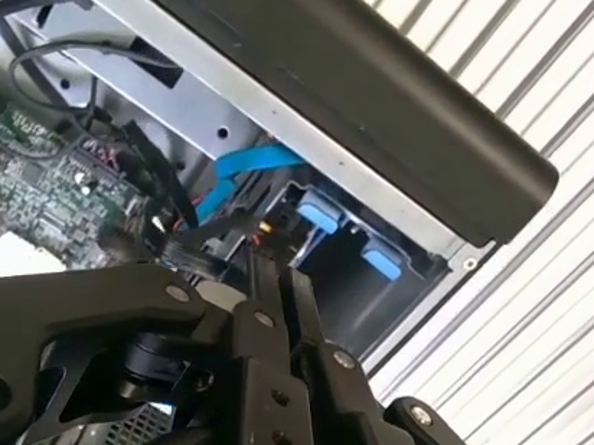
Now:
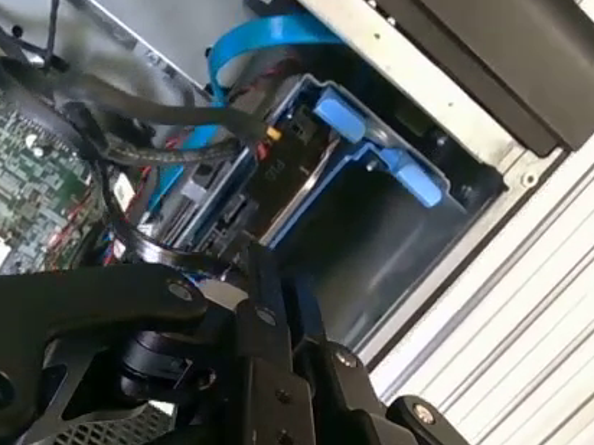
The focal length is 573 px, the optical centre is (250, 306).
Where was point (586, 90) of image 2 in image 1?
[512, 194]
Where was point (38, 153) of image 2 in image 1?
[85, 188]
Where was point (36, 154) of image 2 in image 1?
[84, 189]
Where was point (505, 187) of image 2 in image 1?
[450, 269]
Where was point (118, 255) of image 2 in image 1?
hidden
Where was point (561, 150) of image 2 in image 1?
[495, 243]
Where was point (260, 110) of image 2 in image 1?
[255, 206]
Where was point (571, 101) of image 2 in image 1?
[501, 206]
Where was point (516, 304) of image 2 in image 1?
[512, 309]
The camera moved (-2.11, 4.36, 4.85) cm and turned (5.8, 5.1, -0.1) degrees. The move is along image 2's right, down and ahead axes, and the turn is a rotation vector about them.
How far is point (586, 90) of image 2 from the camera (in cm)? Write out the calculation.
Same point in image 1: (512, 194)
Lens distortion: small
Corrected for the turn = (512, 194) rotated by (-5.8, -5.1, 0.1) degrees = (450, 257)
Parallax in y = 257 - 90 = 167 px
Pixels from centre = 257 - 306 = -49 px
Depth = (focal length × move down - pixels from centre × move ahead) / parallax = (573 × 4.36 - (-49) × 4.85) / 167 = (2498.28 - (-237.65)) / 167 = 2735.93 / 167 = 16.4 cm
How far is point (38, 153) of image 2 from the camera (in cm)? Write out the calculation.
Same point in image 1: (85, 188)
Lens distortion: small
Corrected for the turn = (85, 188) rotated by (-5.8, -5.1, 0.1) degrees = (31, 245)
Parallax in y = 245 - 153 = 92 px
Pixels from centre = 245 - 306 = -61 px
Depth = (focal length × move down - pixels from centre × move ahead) / parallax = (573 × 4.36 - (-61) × 4.85) / 92 = (2498.28 - (-295.85)) / 92 = 2794.13 / 92 = 30.4 cm
